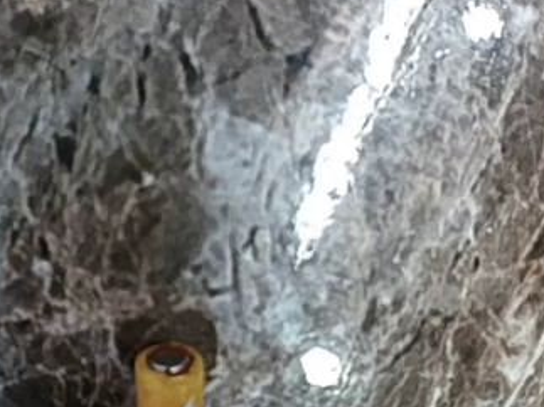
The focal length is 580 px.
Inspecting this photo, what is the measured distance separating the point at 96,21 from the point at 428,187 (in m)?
0.06

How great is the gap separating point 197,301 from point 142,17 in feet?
0.14

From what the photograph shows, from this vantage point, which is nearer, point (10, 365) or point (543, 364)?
point (10, 365)

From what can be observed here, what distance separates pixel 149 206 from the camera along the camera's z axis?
0.08m

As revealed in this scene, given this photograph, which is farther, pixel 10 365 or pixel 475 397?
pixel 475 397

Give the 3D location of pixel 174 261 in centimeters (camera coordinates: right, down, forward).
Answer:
(-1.4, 0.9, 8.4)

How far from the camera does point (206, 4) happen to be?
0.07 meters

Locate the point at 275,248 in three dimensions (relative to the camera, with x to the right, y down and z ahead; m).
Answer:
(0.001, 0.007, 0.086)

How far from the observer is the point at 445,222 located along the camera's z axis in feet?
0.30

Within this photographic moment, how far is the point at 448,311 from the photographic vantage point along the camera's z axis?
0.10 meters

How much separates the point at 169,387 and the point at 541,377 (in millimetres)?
77

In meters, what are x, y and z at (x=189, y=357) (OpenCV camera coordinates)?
(-0.012, 0.023, 0.083)

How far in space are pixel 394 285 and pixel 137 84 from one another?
0.05 metres

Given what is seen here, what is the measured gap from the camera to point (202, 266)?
85 millimetres

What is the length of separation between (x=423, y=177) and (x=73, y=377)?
6.4 cm

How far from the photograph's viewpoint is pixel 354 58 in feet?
0.27

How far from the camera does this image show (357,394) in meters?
0.10

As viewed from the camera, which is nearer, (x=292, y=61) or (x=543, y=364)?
(x=292, y=61)

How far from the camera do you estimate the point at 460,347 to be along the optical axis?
0.10m

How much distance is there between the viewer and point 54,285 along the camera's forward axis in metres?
0.08
